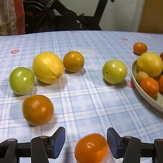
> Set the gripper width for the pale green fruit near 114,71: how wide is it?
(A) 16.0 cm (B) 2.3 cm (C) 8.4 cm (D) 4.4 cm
(D)
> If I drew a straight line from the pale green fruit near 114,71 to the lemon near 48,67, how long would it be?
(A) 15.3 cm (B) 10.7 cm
(B)
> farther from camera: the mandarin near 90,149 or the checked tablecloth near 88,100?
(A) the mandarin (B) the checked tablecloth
(B)
